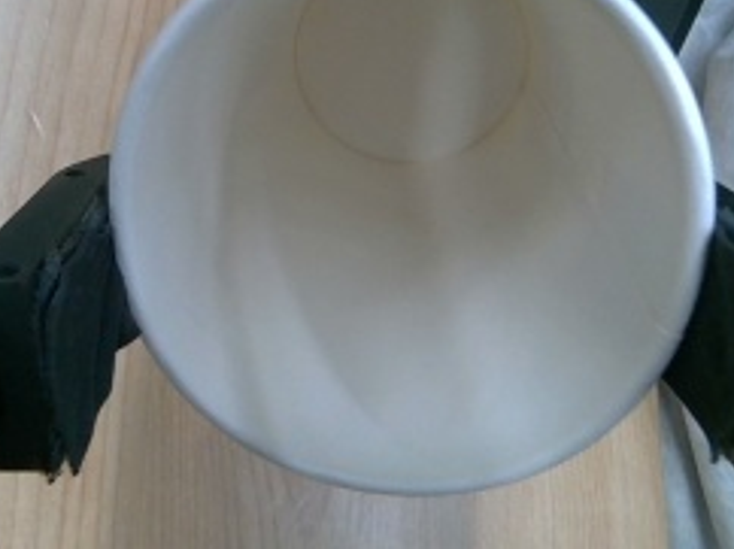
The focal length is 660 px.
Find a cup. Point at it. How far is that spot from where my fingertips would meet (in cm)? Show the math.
Where the fingertips would meet: at (359, 228), depth ≈ 11.4 cm
Cup: at (414, 180), depth ≈ 13.2 cm
Ahead = object depth - fingertip depth = 13.2 - 11.4 = 1.8 cm
Right of the fingertips ≈ 1.2 cm
Down from the fingertips ≈ -0.8 cm
Straight-line distance = √(ahead² + right² + down²) = √(1.8² + 1.2² + (-0.8)²) = 2.3 cm
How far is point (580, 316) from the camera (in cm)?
9.0
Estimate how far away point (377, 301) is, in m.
0.105
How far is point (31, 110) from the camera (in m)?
0.171
